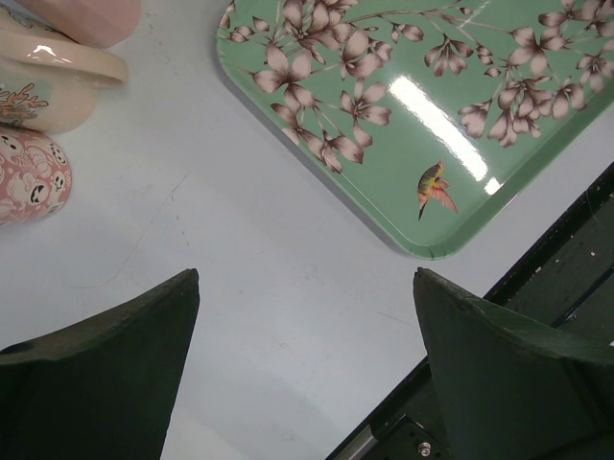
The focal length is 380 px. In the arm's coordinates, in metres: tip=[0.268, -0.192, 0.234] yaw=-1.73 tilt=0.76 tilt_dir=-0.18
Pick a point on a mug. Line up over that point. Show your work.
Mug: at (35, 170)
Spot straight below the gripper: (303, 222)
Error right in the image ≈ -0.222 m
Error up in the image ≈ 0.050 m
Image right, in the arm's axes = (cos(yaw), sin(yaw)) = (cos(-1.73), sin(-1.73)) = (-0.159, -0.987)
Image up, in the arm's axes = (-sin(yaw), cos(yaw)) = (0.987, -0.159)
Move = error right × image right + error up × image up = -0.222 × (-0.159, -0.987) + 0.050 × (0.987, -0.159) = (0.085, 0.211) m
Goal = tip + move = (0.268, -0.192) + (0.085, 0.211) = (0.353, 0.019) m
Length of the move = √(0.085² + 0.211²) = 0.227 m
Lined up before moving (within 0.02 m)? 0.227 ≥ 0.02, so no
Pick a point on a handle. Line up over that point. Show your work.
Handle: at (107, 67)
Spot straight below the gripper: (303, 222)
Error right in the image ≈ -0.152 m
Error up in the image ≈ 0.129 m
Image right, in the arm's axes = (cos(yaw), sin(yaw)) = (cos(-1.73), sin(-1.73)) = (-0.159, -0.987)
Image up, in the arm's axes = (-sin(yaw), cos(yaw)) = (0.987, -0.159)
Move = error right × image right + error up × image up = -0.152 × (-0.159, -0.987) + 0.129 × (0.987, -0.159) = (0.151, 0.130) m
Goal = tip + move = (0.268, -0.192) + (0.151, 0.130) = (0.419, -0.062) m
Length of the move = √(0.151² + 0.130²) = 0.199 m
Lined up before moving (within 0.02 m)? 0.199 ≥ 0.02, so no
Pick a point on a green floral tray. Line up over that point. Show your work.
Green floral tray: at (432, 105)
Spot straight below the gripper: (303, 222)
Error right in the image ≈ 0.123 m
Error up in the image ≈ 0.111 m
Image right, in the arm's axes = (cos(yaw), sin(yaw)) = (cos(-1.73), sin(-1.73)) = (-0.159, -0.987)
Image up, in the arm's axes = (-sin(yaw), cos(yaw)) = (0.987, -0.159)
Move = error right × image right + error up × image up = 0.123 × (-0.159, -0.987) + 0.111 × (0.987, -0.159) = (0.090, -0.139) m
Goal = tip + move = (0.268, -0.192) + (0.090, -0.139) = (0.358, -0.331) m
Length of the move = √(0.090² + (-0.139)²) = 0.166 m
Lined up before moving (within 0.02 m)? 0.166 ≥ 0.02, so no
